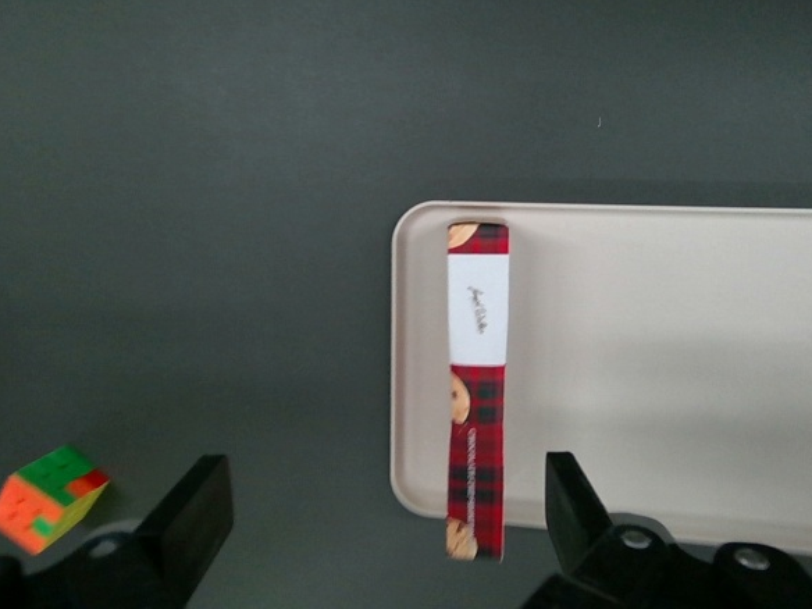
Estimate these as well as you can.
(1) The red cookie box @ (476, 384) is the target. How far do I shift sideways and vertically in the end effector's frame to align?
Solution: 0.047 m right / 0.044 m down
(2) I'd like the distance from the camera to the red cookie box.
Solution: 0.349 m
